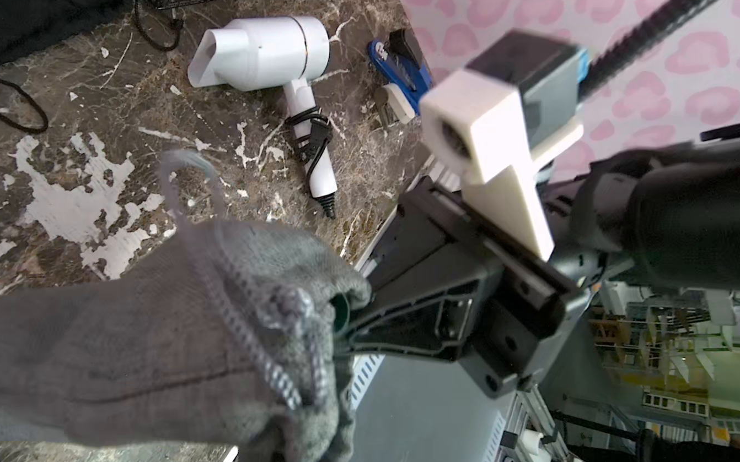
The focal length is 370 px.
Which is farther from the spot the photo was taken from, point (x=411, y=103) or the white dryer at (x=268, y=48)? point (x=411, y=103)
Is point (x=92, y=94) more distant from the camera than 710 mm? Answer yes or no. No.
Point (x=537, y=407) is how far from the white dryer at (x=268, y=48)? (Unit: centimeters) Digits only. 87.3
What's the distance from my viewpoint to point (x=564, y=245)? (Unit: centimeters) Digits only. 21.5
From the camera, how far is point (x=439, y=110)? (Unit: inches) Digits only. 5.8
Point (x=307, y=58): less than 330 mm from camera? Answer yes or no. No.
